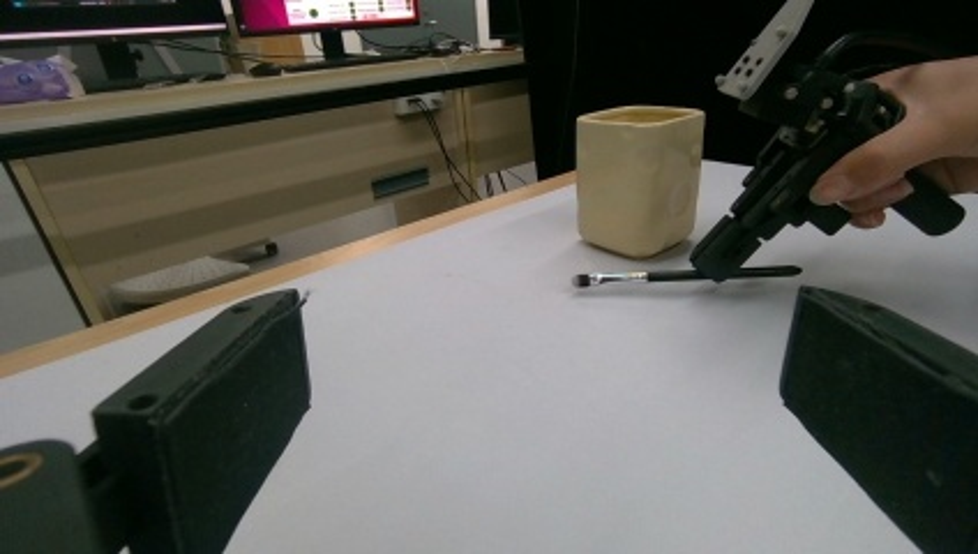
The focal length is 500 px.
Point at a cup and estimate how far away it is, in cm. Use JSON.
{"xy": [640, 141], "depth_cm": 36.4}
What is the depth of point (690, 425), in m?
0.239
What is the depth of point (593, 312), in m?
0.342
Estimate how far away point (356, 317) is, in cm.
36.6
